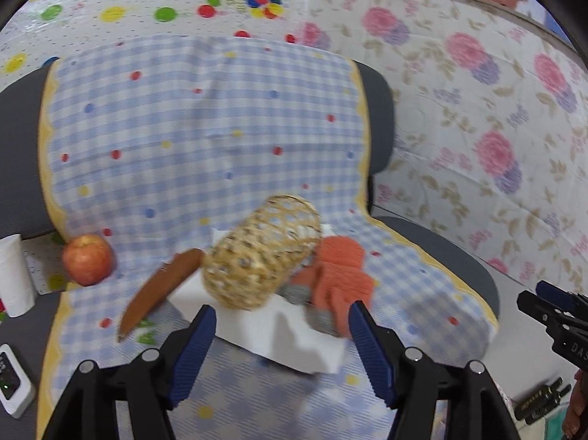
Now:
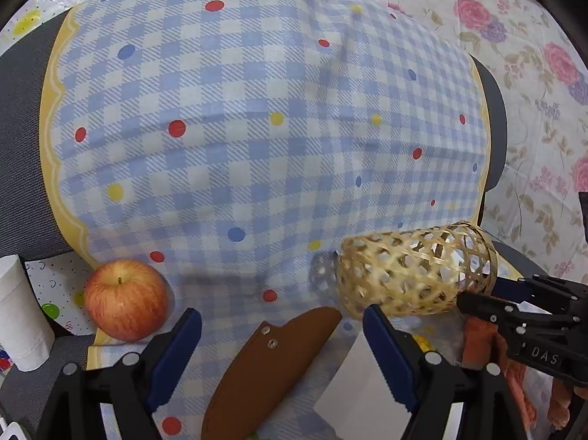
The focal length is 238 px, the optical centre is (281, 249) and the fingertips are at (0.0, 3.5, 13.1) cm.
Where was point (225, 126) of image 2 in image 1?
[139, 152]
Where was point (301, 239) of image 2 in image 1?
[193, 216]
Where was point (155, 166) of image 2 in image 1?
[105, 175]
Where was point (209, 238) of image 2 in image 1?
[135, 216]
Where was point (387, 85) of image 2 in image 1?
[248, 107]
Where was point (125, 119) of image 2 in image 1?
[89, 149]
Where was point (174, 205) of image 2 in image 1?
[115, 197]
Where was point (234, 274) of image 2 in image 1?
[152, 241]
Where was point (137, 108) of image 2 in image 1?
[95, 143]
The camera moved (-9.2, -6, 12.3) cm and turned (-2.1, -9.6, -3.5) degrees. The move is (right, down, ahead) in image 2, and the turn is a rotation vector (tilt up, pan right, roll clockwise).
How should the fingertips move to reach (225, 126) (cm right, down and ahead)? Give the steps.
Match in image 1: (139, 152)
Lens distortion: too large to triangulate
Depth by eye ~ 14.7 cm
Right of the camera ~ -3.9 cm
Down from the camera ~ -8.6 cm
From the fingertips = (right, down, depth) - fingertips = (-3.9, -8.6, 14.7) - (0.0, 3.5, 13.1) = (-3.9, -12.1, 1.6) cm
Between the fingers? no
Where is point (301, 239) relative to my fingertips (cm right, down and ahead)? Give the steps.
Match in image 1: (193, 216)
Lens distortion: too large to triangulate
Depth by eye ~ 23.6 cm
Right of the camera = (x - centre x) * depth / focal length = (301 - 281) * 23.6 / 238 = 2.0 cm
Down from the camera = (y - centre y) * depth / focal length = (239 - 249) * 23.6 / 238 = -1.0 cm
From the fingertips = (right, down, depth) - fingertips = (2.0, -1.0, 23.6) - (0.0, 3.5, 13.1) = (2.0, -4.5, 10.5) cm
Between the fingers? no
